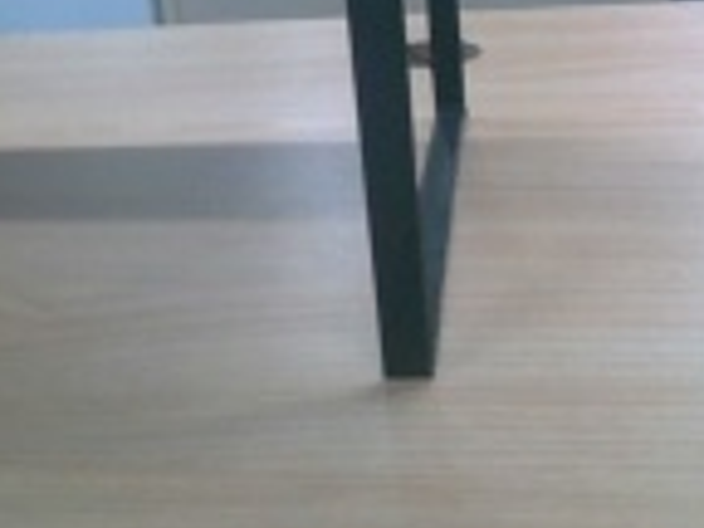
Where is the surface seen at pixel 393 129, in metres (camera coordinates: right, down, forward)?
(0.009, -0.030, 0.232)

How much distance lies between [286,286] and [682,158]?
16.4 cm

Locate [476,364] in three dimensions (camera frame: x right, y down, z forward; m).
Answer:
(0.031, 0.024, 0.269)

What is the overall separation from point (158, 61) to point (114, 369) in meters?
0.324

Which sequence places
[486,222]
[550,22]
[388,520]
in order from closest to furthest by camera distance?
[388,520], [486,222], [550,22]

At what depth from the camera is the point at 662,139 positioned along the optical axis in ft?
1.336

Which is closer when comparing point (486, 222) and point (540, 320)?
point (540, 320)

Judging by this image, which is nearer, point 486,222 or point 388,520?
point 388,520

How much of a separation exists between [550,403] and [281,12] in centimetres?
148.8

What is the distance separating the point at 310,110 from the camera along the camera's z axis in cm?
46.8

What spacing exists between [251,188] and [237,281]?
76 millimetres

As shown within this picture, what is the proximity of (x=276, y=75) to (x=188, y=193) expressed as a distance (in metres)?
0.152

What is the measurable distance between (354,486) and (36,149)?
273 millimetres

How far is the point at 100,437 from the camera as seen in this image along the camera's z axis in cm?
24.8

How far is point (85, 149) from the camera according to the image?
0.440m

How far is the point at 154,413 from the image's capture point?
0.257m

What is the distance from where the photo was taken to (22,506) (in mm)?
227

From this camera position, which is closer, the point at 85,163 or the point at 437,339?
the point at 437,339

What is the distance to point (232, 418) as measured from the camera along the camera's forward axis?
253mm

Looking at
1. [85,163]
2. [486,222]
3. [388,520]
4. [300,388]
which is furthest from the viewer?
[85,163]

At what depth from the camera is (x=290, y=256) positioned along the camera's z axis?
13.09 inches

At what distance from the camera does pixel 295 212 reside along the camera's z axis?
14.38 inches

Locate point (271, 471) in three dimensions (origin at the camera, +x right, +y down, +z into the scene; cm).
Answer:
(-1.8, 4.4, 23.3)
